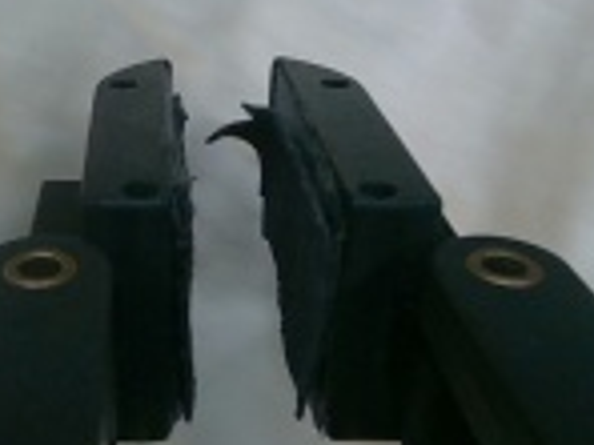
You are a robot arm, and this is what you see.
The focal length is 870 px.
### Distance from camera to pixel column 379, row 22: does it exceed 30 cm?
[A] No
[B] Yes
A

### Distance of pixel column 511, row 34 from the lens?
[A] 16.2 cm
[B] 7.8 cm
A

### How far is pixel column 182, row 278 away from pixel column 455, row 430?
2.8 cm.

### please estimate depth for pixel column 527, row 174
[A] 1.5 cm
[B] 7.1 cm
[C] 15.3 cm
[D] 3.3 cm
C

